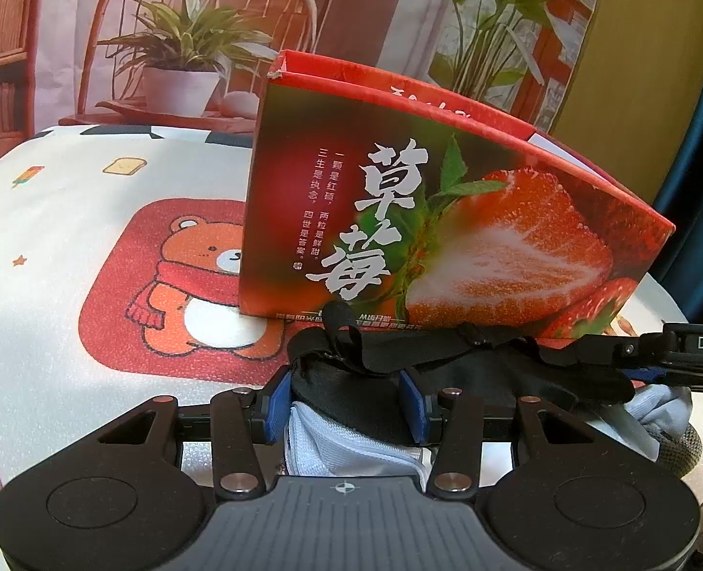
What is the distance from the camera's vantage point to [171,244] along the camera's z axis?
0.719ft

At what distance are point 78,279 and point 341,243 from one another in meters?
0.158

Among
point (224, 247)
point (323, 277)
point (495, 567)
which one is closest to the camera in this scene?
point (495, 567)

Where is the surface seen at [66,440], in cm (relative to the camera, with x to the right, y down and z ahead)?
(-11.7, 6.3, 10.2)

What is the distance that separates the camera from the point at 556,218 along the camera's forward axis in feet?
0.562

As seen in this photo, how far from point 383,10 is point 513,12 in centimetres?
24.2

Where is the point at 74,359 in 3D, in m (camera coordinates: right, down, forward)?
(-0.132, 0.036, 0.132)

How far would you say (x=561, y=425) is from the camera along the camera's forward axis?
75mm

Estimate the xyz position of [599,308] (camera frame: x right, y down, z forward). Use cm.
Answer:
(19.2, 1.8, 23.1)

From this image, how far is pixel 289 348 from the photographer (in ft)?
0.526

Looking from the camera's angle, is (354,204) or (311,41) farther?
(311,41)

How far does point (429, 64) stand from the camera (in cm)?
52.2

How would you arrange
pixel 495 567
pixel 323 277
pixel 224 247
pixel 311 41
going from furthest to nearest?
pixel 311 41 > pixel 224 247 > pixel 323 277 > pixel 495 567

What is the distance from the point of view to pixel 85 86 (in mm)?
429

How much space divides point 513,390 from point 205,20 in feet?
2.039

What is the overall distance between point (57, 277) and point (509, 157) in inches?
10.10

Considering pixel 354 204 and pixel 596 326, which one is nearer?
pixel 354 204

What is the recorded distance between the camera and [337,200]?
15.1cm

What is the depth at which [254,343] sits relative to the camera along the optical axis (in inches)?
6.95

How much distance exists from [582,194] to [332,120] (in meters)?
0.138

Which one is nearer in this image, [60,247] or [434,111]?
[434,111]

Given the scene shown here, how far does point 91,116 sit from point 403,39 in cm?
56.4

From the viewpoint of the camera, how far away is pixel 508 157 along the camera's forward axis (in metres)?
0.146
